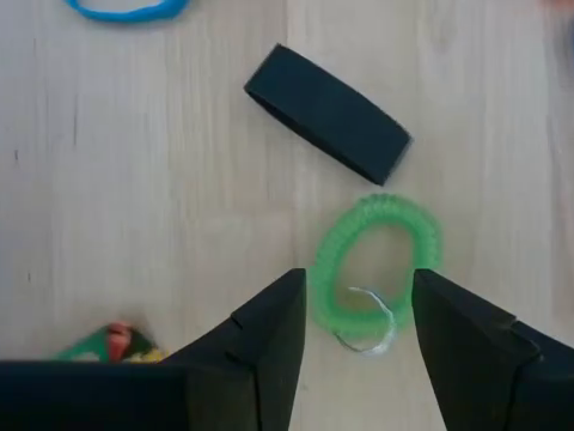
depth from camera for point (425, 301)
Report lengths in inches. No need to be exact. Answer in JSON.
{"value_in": 4}
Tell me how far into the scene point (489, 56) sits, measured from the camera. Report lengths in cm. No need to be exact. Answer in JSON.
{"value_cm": 13}
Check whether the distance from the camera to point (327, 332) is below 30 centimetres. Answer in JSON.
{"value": true}
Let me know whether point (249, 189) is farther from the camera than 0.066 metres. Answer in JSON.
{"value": true}
